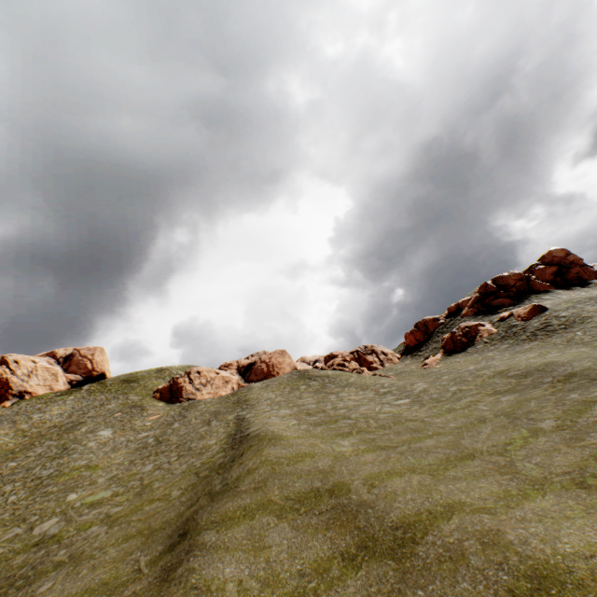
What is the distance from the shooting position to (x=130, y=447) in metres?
30.1

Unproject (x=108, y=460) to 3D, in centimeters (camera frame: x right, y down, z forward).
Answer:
(-1718, 1465, 2702)

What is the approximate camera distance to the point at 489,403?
18109 millimetres

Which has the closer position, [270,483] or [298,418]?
[270,483]

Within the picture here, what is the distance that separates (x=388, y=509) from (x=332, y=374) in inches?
1132

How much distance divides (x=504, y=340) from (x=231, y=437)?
97.0ft

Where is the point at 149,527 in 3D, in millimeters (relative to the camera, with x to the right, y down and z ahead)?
(-7001, 10777, 14047)

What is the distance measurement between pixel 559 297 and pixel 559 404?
31.6 meters

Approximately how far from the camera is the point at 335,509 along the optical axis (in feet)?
35.8

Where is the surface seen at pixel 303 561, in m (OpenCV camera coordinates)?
(0.15, 7.91, 8.99)

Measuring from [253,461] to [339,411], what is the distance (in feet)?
31.8

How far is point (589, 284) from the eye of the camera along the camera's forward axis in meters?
41.0

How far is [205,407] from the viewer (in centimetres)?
3912

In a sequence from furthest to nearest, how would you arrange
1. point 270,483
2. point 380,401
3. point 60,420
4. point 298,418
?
point 60,420 > point 380,401 > point 298,418 > point 270,483

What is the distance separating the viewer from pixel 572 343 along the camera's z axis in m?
23.7

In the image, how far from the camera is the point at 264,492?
12.5 m

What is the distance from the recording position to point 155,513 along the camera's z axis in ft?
50.3

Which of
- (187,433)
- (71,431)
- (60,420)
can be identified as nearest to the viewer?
(187,433)

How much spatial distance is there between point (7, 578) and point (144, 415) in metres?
28.6

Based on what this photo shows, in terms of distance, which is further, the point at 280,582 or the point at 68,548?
the point at 68,548

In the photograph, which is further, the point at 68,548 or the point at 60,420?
the point at 60,420

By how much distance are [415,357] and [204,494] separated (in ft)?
128

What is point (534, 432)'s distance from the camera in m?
13.0
